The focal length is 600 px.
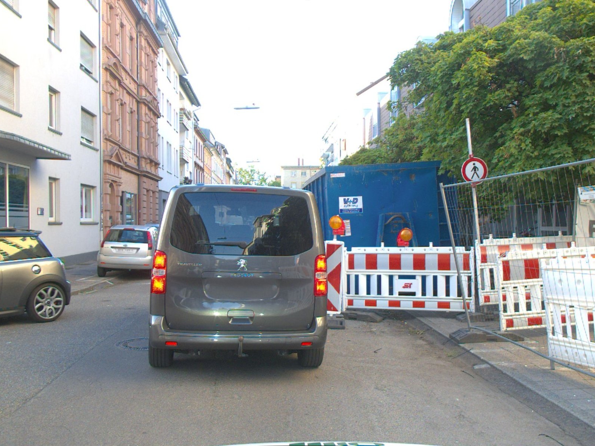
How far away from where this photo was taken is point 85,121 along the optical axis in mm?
23710

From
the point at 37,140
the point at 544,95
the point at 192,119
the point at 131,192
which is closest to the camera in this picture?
the point at 544,95

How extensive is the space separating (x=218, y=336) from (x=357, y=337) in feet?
10.3

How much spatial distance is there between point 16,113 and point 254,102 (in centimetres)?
1515

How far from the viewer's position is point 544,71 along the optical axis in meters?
8.96

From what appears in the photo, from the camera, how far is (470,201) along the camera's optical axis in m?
15.5

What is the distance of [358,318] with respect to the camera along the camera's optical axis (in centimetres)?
964

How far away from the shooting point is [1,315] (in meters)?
8.76

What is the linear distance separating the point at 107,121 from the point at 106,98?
96 centimetres

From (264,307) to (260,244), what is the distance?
59cm

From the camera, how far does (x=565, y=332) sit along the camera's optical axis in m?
6.04

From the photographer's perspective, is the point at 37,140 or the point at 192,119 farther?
the point at 192,119

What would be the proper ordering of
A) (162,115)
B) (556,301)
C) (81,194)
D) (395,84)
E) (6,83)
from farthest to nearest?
(162,115)
(81,194)
(6,83)
(395,84)
(556,301)

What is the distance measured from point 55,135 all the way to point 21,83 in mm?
2896

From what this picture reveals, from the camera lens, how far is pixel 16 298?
895cm

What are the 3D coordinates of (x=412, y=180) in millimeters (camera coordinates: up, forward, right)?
(775, 11446, 2202)

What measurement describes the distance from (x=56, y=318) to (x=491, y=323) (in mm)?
6677

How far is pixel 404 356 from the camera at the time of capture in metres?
7.22

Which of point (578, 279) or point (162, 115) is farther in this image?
point (162, 115)

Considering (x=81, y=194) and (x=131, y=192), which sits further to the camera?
(x=131, y=192)

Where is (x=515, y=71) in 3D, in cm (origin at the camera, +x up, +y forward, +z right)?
(243, 1003, 366)

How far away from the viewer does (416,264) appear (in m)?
9.75

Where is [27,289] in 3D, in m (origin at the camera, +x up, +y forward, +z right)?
(-0.94, 9.01, -4.02)
